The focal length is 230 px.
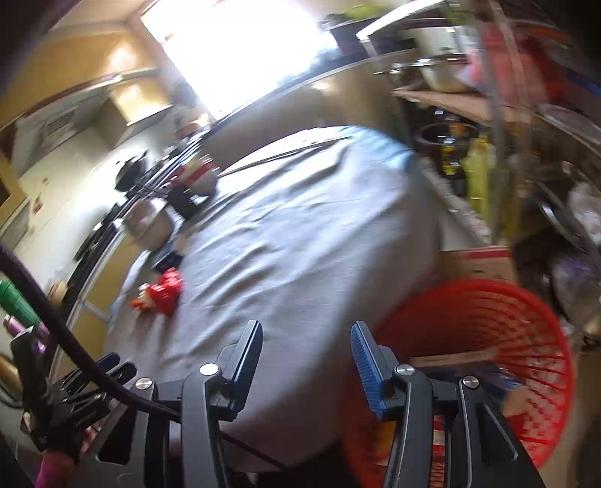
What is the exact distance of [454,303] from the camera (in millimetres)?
213

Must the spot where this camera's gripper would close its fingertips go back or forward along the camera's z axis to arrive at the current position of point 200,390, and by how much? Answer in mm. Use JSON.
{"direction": "back", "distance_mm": 65}

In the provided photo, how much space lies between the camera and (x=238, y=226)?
1.327 ft

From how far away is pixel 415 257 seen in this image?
0.217 m

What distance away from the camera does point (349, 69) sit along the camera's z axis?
1072mm

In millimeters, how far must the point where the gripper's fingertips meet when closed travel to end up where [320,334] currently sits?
65

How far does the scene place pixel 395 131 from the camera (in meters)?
1.344

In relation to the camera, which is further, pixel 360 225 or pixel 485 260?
pixel 485 260

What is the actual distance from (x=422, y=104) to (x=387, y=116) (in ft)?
1.770

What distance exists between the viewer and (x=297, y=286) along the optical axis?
23.7 cm

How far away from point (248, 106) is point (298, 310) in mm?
1619

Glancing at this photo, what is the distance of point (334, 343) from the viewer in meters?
0.180

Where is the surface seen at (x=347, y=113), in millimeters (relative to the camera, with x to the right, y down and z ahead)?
(291, -1018, 1299)

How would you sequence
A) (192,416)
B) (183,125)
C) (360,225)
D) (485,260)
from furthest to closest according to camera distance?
1. (183,125)
2. (485,260)
3. (360,225)
4. (192,416)

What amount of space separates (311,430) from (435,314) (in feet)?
0.581

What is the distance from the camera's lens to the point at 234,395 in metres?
0.070

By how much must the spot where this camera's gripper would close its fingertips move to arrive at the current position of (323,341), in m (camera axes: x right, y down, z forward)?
(0.014, 0.027, 0.055)

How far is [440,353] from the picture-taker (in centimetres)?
25.1

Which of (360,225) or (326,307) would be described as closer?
(326,307)

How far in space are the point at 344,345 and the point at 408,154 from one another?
29.2 centimetres

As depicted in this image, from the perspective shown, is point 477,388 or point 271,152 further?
point 271,152

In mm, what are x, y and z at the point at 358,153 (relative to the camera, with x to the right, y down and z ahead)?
(89, -185, 345)

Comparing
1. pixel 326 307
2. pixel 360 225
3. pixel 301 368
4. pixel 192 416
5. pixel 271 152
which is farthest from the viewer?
pixel 271 152

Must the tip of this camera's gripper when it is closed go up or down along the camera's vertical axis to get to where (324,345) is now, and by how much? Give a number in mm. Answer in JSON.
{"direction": "down", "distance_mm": 29}

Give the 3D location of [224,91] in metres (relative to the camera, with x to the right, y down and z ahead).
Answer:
(-0.753, -1.635, 1.619)

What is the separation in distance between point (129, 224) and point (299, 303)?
0.657 meters

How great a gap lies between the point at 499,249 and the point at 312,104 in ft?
4.751
